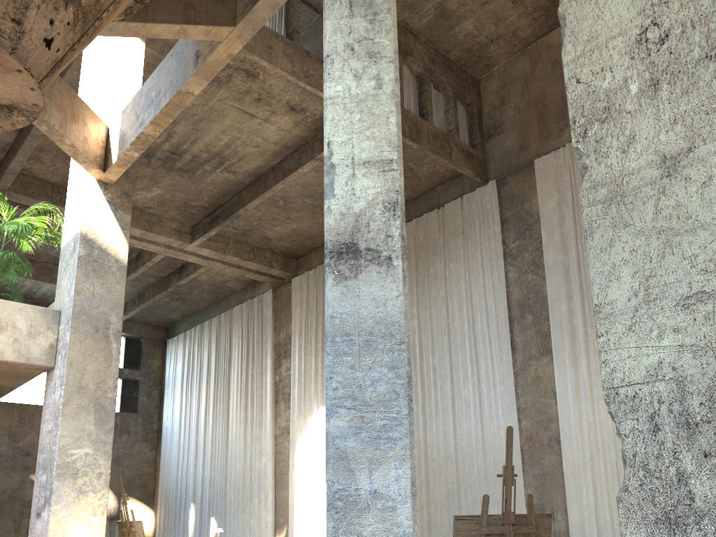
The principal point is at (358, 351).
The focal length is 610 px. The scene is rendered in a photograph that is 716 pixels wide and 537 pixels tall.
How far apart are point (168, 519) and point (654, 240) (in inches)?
910

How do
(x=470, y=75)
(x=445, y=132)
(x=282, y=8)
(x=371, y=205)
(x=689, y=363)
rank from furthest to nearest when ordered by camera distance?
(x=470, y=75) > (x=445, y=132) > (x=282, y=8) > (x=371, y=205) > (x=689, y=363)

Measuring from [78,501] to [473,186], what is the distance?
1095 centimetres

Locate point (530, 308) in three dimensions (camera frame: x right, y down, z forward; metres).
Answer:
(3.54, -0.88, 12.61)

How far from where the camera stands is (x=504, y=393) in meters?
12.6

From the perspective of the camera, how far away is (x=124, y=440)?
948 inches

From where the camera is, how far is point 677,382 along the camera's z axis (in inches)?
82.6

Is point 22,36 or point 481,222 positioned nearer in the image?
point 22,36

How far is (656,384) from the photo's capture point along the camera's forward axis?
2.15 m

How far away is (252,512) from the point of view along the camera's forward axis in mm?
18658

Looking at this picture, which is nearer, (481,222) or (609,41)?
(609,41)

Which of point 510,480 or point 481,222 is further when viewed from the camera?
point 481,222

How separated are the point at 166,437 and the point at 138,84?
1775 centimetres

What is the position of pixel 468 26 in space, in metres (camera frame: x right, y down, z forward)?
(2.36, -6.93, 13.11)

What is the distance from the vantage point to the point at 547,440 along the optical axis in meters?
11.9

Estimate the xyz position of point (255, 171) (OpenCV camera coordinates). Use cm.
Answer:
(-240, -421, 1439)

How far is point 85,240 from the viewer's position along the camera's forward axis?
7.48 metres

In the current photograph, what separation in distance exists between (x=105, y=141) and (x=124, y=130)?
56cm

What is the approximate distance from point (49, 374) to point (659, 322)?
7119mm

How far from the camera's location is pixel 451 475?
13285 millimetres

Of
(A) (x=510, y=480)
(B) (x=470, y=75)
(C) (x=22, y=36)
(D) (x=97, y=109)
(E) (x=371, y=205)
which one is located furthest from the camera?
(B) (x=470, y=75)

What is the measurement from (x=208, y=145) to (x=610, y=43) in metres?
12.1

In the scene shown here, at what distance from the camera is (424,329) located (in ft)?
47.6
